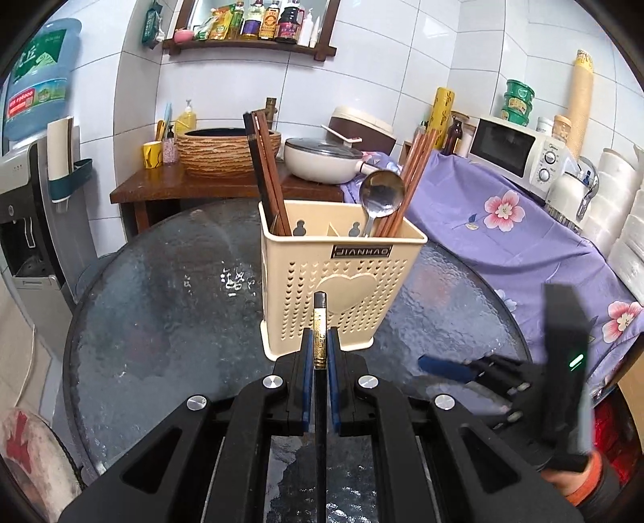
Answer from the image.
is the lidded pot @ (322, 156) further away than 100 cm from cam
No.

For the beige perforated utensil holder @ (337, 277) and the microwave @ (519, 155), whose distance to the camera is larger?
The microwave.

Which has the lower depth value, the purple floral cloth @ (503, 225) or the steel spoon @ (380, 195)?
The steel spoon.

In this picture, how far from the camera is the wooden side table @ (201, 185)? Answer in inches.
25.9 in.

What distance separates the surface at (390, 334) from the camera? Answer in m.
0.326 m.

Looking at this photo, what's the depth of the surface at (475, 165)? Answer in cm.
81.0 cm.

